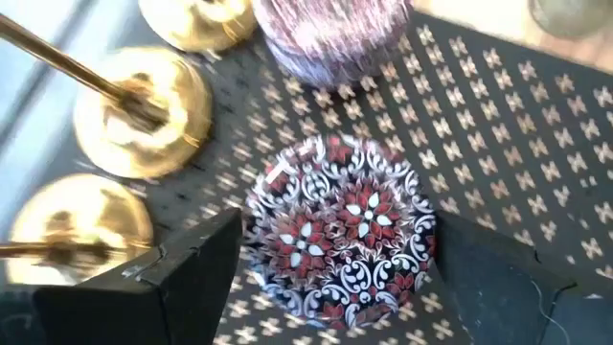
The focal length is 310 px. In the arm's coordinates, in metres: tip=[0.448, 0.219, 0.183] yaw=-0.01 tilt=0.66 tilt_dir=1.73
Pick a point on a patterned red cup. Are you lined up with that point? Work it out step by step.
Patterned red cup: pixel (341, 230)
Going straight down, the gripper lands at: (337, 230)
Gap right in the image ≈ 0.002 m
Gap up in the image ≈ -0.002 m
Image right, in the arm's axes = (cos(yaw), sin(yaw)) = (cos(-0.01), sin(-0.01)) = (1.000, -0.010)
Image up, in the arm's axes = (-sin(yaw), cos(yaw)) = (0.010, 1.000)
Move = gap right × image right + gap up × image up = 0.002 × (1.000, -0.010) + (-0.002) × (0.010, 1.000) = (0.002, -0.002) m
Target = tip + move = (0.448, 0.219) + (0.002, -0.002) = (0.450, 0.217) m
Distance to move = √(0.002² + (-0.002)²) = 0.003 m
Lined up (within 0.02 m)? 0.003 < 0.02, so yes
